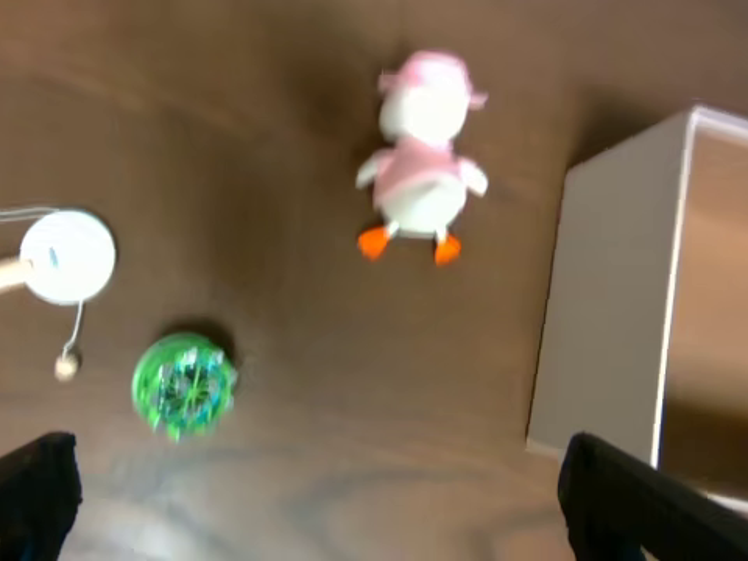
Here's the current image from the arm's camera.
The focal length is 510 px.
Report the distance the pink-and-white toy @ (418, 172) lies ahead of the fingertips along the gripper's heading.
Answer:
0.211 m
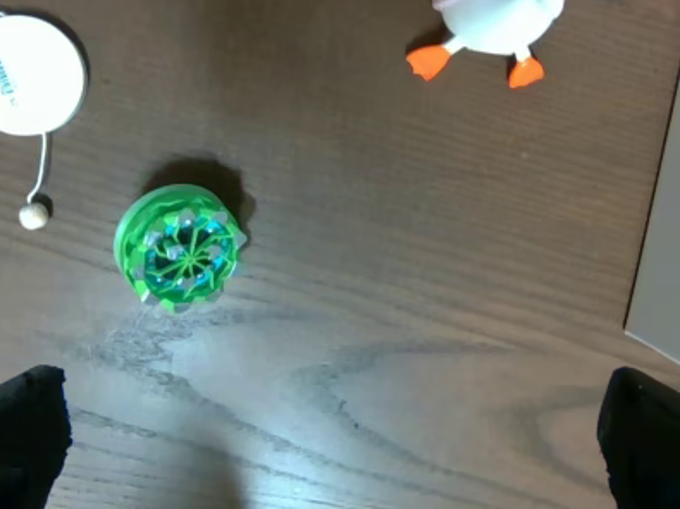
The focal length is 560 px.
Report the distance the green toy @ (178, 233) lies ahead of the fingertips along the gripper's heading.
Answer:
0.128 m
